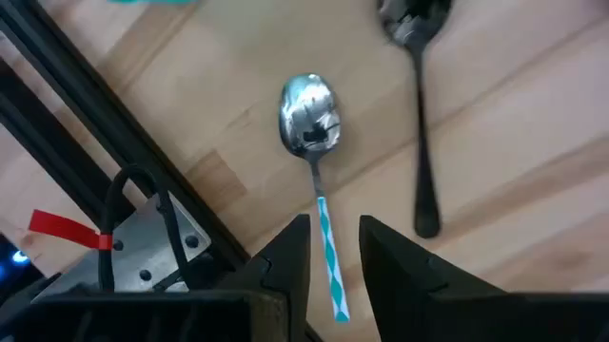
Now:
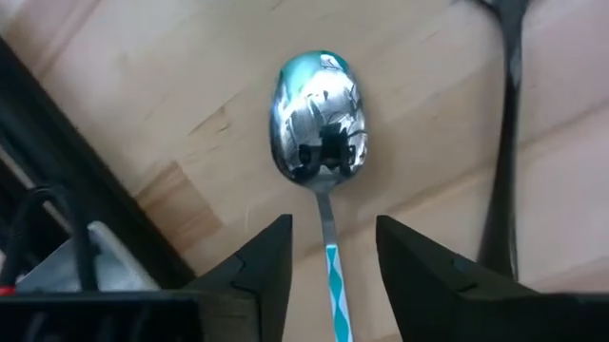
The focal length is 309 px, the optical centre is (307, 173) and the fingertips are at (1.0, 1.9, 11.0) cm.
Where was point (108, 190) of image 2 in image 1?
[169, 170]
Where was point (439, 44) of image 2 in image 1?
[377, 68]
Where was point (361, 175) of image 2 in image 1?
[337, 149]
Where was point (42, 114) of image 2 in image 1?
[125, 120]
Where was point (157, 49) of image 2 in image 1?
[203, 74]
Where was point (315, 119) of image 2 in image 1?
[308, 116]
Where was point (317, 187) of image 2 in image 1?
[310, 158]
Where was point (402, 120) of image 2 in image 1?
[360, 114]
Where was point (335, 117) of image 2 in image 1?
[320, 114]
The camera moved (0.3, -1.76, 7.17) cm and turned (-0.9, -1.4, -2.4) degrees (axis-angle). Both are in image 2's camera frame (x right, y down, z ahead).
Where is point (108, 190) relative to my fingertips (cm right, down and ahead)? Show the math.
In image 1: (169, 170)
Lens distortion: small
Without the rotation = (169, 170) rotated by (0.9, 1.4, 2.4) degrees = (178, 160)
Shift in x = 178 - 108 = 70 px
Pixels from centre = 178 - 307 = -129 px
Depth = (focal length · move right - pixels from centre · move ahead) / shift = (309 · 0.3 - (-129) · 7.17) / 70 = (92.7 - (-924.93)) / 70 = 1017.63 / 70 = 14.5 cm
Right of the camera = (x - centre x) · depth / focal length = (108 - 307) · 14.5 / 309 = -9.3 cm
Down from the camera = (y - centre y) · depth / focal length = (190 - 173) · 14.5 / 309 = 0.8 cm
From the fingertips = (right, down, depth) - fingertips = (-9.3, 0.8, 14.5) - (1.0, 1.9, 11.0) = (-10.3, -1.1, 3.5) cm
Between the fingers? no
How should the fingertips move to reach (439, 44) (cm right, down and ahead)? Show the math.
In image 1: (377, 68)
Lens distortion: small
Without the rotation = (377, 68) rotated by (0.9, 1.4, 2.4) degrees = (390, 65)
Shift in x = 390 - 439 = -49 px
Pixels from centre = 390 - 307 = 83 px
Depth = (focal length · move right - pixels from centre · move ahead) / shift = (309 · 0.3 - 83 · 7.17) / (-49) = (92.7 - 595.11) / (-49) = -502.41 / (-49) = 10.3 cm
Right of the camera = (x - centre x) · depth / focal length = (439 - 307) · 10.3 / 309 = 4.4 cm
Down from the camera = (y - centre y) · depth / focal length = (44 - 173) · 10.3 / 309 = -4.3 cm
From the fingertips = (right, down, depth) - fingertips = (4.4, -4.3, 10.3) - (1.0, 1.9, 11.0) = (3.4, -6.2, -0.7) cm
Between the fingers? no
